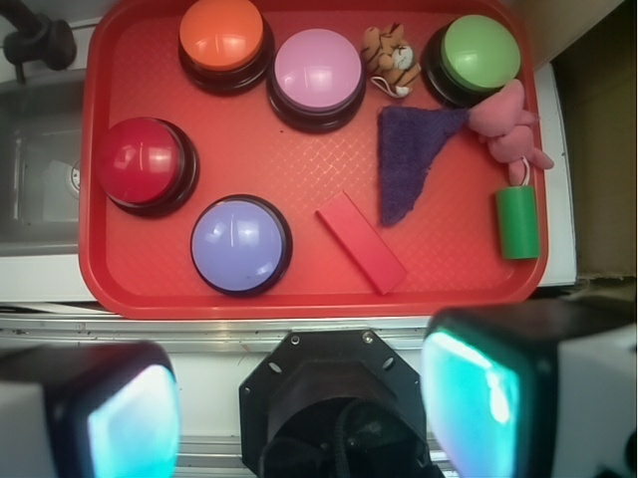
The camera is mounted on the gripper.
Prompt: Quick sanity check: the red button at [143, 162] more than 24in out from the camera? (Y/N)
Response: N.

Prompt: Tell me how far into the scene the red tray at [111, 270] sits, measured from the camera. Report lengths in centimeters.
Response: The depth is 28.3cm.

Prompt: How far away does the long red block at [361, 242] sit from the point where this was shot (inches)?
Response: Its depth is about 10.7in.

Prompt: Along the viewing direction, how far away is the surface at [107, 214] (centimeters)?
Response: Roughly 28.5cm from the viewpoint.

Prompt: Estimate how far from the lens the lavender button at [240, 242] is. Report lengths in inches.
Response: Roughly 9.8in from the viewpoint.

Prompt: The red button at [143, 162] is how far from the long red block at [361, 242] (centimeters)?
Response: It's about 18.4cm.

